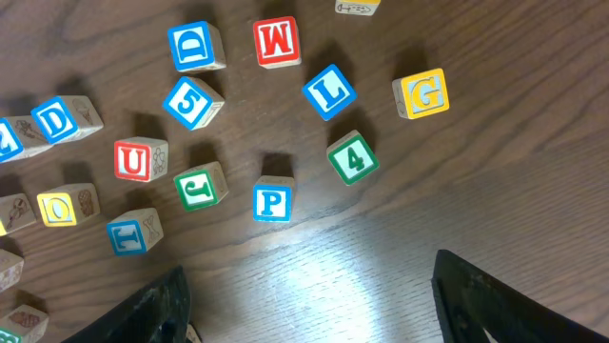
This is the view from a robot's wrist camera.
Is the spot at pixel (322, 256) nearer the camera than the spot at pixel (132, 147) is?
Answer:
nope
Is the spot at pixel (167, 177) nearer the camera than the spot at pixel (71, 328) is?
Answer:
yep
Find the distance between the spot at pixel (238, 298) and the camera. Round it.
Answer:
approximately 12 inches
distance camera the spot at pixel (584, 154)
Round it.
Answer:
approximately 10 inches
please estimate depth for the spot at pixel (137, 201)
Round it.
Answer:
approximately 11 inches
